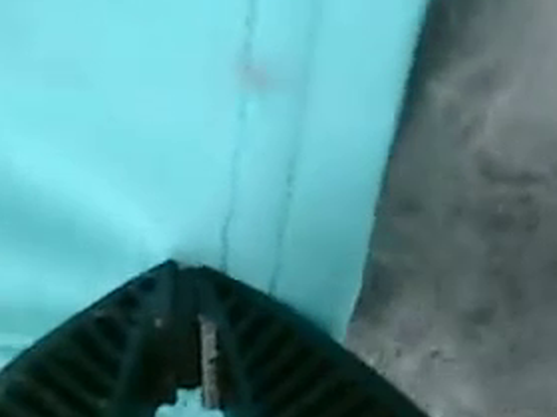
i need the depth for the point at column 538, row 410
0.157 m
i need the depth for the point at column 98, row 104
0.131 m
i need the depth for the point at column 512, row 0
0.123 m
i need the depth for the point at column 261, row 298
0.124 m
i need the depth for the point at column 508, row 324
0.149 m
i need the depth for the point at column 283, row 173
0.133 m
